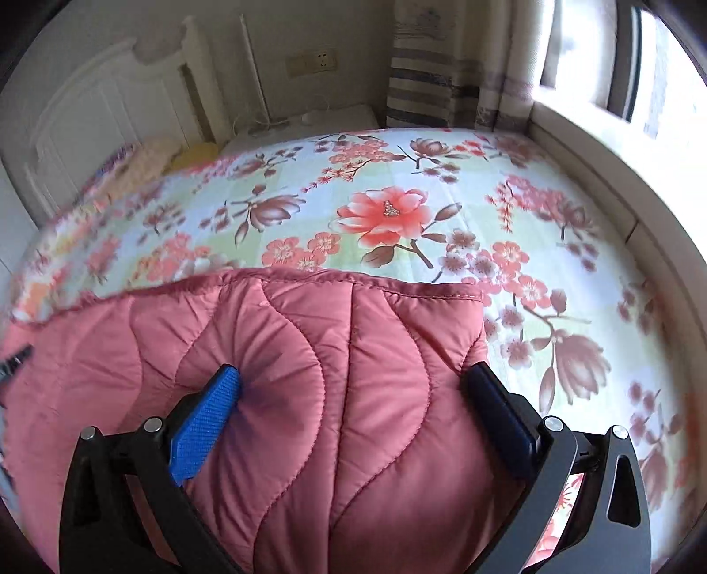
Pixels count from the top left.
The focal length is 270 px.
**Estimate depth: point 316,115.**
about 79.7 centimeters

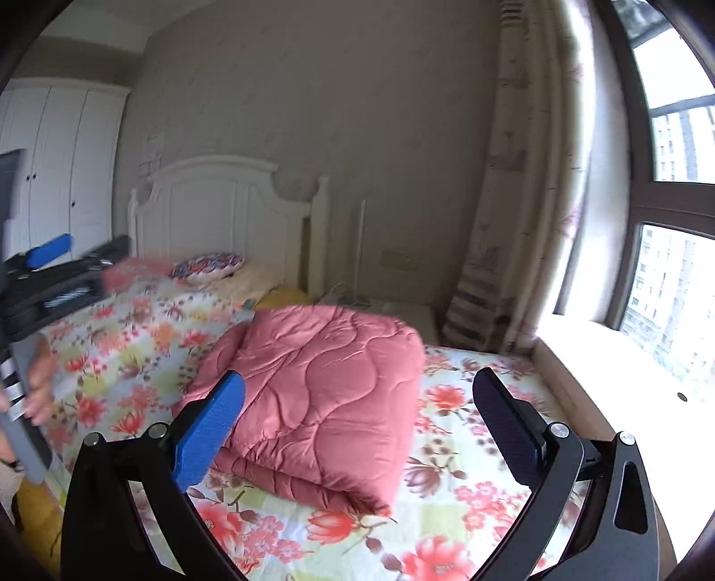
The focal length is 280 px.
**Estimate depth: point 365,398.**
about 27.7 centimeters

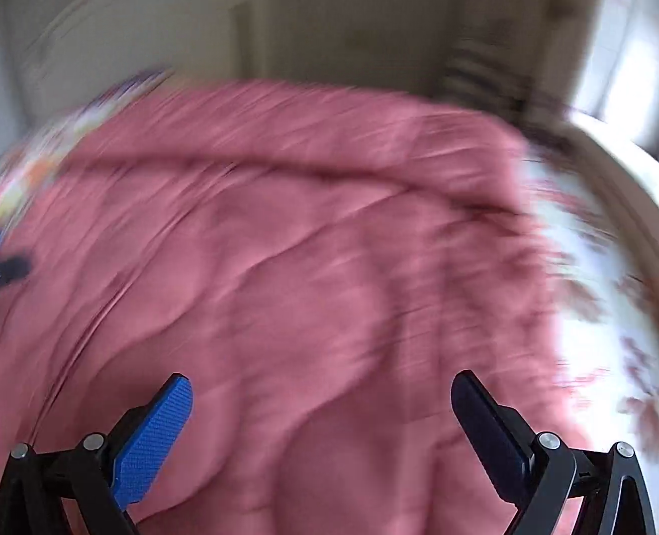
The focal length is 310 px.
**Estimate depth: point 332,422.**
about 10.0 centimeters

